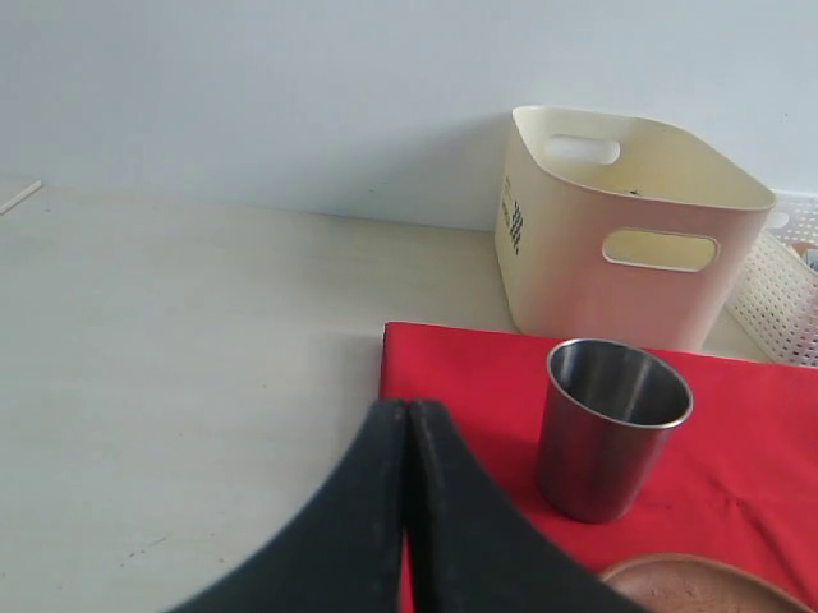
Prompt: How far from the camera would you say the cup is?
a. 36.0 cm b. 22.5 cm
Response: a

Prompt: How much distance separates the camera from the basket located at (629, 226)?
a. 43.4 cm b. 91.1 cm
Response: a

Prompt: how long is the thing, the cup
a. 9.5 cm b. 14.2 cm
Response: a

